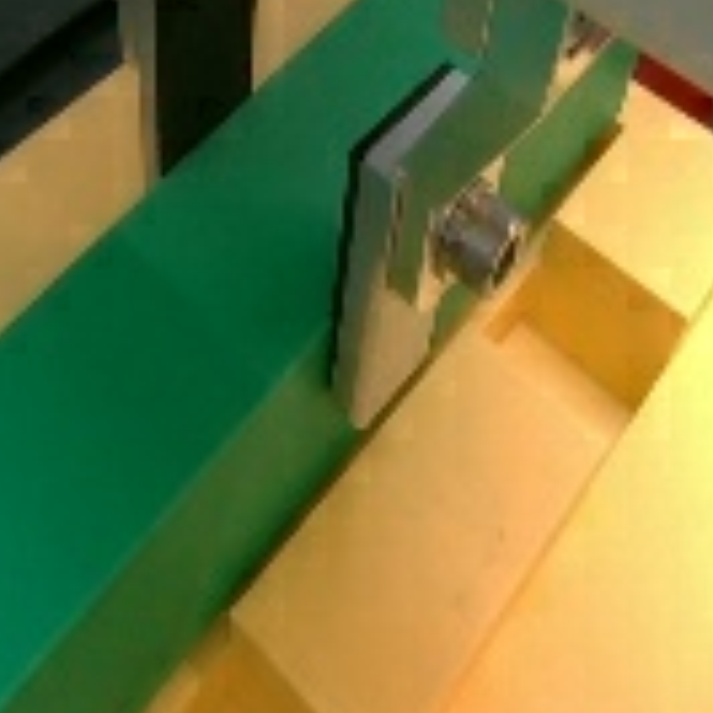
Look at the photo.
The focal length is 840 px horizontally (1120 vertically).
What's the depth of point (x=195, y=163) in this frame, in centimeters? about 13.9 cm
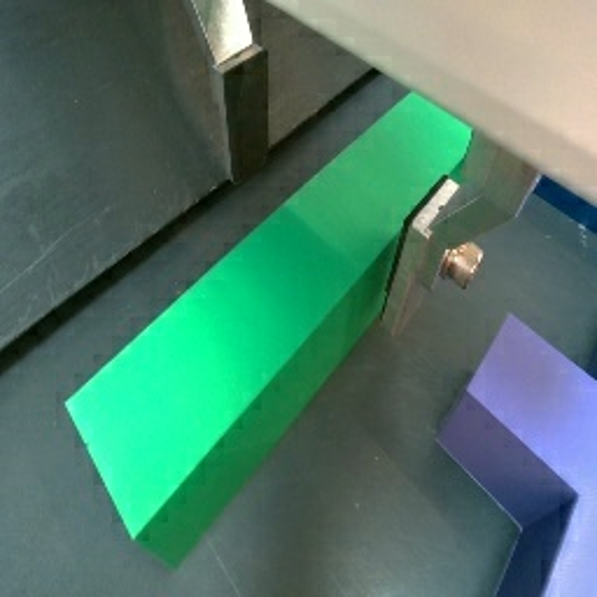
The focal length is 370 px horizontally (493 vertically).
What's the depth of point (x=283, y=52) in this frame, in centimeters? about 20.0 cm
